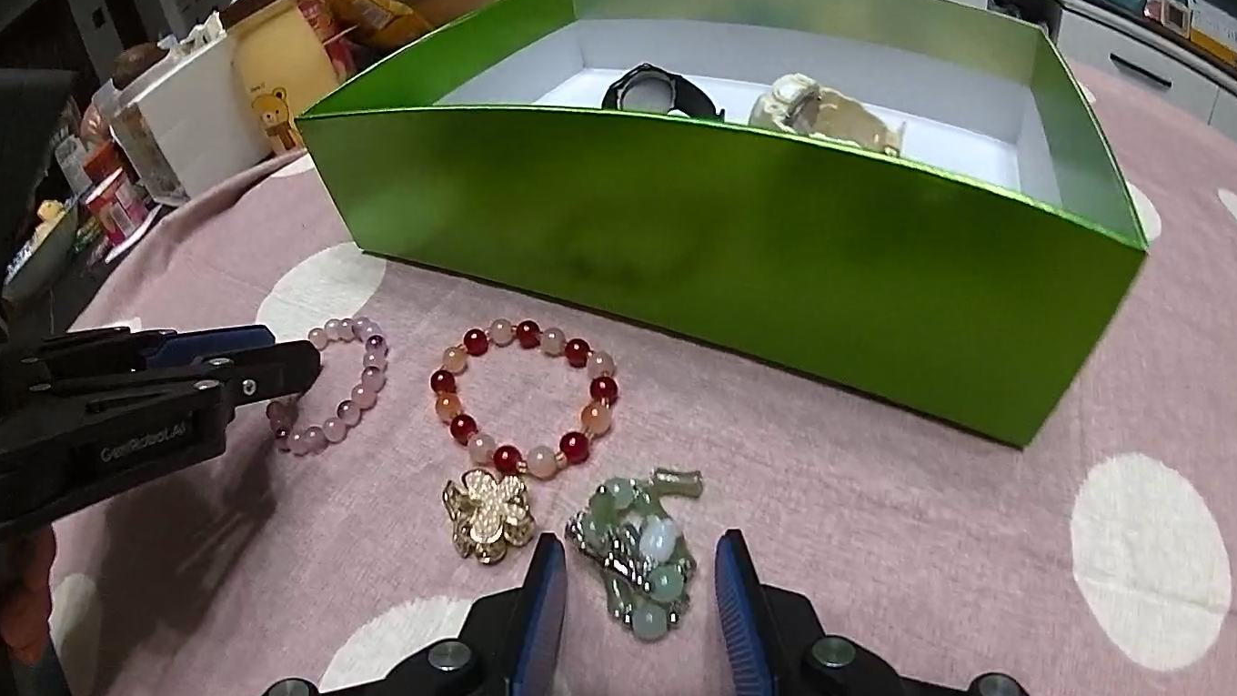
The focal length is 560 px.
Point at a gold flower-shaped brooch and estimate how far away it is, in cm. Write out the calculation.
Position in the image: (487, 507)
Edge pixels: (477, 468), (501, 558)
Size in pixels = sqrt((501 - 477)^2 + (558 - 468)^2) = 93 px
True size ≈ 2.3 cm
Distance = focal length * true size / size in pixels = 560 * 2.3 / 93 = 13.8 cm
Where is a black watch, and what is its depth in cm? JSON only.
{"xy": [649, 88], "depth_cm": 24.3}
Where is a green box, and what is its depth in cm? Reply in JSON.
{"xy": [958, 297], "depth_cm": 11.0}
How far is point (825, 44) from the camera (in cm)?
24.1
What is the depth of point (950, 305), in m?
0.113
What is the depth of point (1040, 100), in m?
0.177
